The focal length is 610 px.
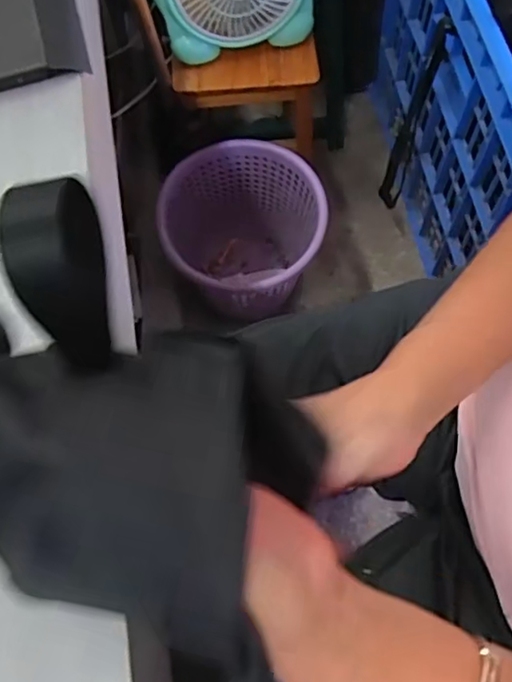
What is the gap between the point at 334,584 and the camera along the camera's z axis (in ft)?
0.873

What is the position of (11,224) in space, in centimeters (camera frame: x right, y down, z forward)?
(-9.4, -4.5, 23.3)

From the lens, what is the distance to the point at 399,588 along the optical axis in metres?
0.492

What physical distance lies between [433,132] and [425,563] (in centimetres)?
71.8

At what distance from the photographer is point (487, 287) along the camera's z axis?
35.6cm

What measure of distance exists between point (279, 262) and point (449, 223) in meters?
0.385

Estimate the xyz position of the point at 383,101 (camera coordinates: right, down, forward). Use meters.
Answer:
(0.262, -0.494, 1.207)

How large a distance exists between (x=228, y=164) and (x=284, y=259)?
272 millimetres

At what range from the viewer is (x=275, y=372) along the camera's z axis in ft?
1.688

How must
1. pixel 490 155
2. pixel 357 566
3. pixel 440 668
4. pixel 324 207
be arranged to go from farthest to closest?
pixel 324 207 > pixel 490 155 > pixel 357 566 > pixel 440 668

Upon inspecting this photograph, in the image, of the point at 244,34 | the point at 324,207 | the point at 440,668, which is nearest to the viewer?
the point at 440,668

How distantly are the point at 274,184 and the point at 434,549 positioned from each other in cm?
75.3

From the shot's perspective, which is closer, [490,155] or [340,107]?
[490,155]

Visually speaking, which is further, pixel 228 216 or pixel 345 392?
pixel 228 216

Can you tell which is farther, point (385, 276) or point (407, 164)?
point (385, 276)

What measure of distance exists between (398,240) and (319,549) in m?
1.043

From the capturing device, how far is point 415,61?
0.981 metres

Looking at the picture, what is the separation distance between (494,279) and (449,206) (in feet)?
2.129

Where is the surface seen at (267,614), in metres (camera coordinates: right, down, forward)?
(0.004, 0.099, 0.235)

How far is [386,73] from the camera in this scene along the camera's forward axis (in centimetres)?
114.8

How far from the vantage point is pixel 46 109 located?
19.76 inches

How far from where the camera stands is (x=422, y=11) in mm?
917

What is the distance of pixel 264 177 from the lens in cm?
108.6
